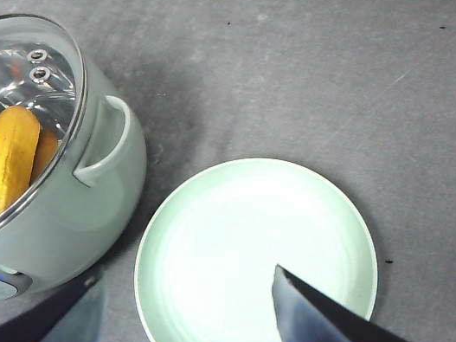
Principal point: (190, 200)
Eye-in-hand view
Operator: where's the lid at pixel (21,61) relative to the fingertips? xyz in millimetres, axes x right, y down, z forward
Robot: (-159, -157, 236)
Operator: Find the displacement vector from the gripper fingertips to the corn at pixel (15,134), in millimetres, with components along the camera axes, x right, y down, z forward.
Robot: (-173, -91, 254)
